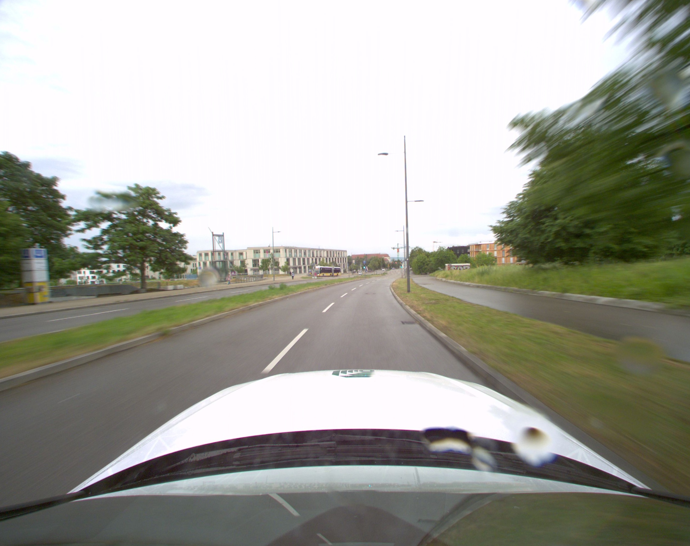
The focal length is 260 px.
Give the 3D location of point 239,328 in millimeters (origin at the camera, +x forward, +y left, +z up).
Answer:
(7216, 3096, -1563)

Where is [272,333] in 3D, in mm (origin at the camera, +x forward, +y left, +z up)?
(6652, 2000, -1573)

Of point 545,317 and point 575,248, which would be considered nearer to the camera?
point 545,317

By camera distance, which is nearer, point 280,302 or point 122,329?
point 122,329

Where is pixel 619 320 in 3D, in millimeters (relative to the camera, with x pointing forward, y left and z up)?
(6147, -6426, -1159)

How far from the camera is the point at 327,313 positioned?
978 centimetres

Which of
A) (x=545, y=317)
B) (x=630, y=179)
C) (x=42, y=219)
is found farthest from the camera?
(x=42, y=219)

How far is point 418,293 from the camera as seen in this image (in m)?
16.4

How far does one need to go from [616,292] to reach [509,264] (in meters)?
13.7

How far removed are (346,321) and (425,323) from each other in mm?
2419

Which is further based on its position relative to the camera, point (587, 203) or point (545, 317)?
point (545, 317)

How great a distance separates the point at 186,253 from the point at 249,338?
93.7 ft

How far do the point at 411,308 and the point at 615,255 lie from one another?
1293 cm

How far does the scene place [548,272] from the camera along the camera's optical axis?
14081mm

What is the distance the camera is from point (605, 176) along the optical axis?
8.05 ft

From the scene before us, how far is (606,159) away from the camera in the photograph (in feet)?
7.98

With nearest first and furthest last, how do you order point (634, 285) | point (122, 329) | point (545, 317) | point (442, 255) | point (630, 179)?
point (630, 179) → point (122, 329) → point (545, 317) → point (634, 285) → point (442, 255)

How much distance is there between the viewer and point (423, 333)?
663 centimetres

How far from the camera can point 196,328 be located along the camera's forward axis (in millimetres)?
7224

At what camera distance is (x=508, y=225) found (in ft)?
47.6

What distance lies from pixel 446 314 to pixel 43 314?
17166mm

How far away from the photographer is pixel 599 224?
2228mm

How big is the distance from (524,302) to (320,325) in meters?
8.03
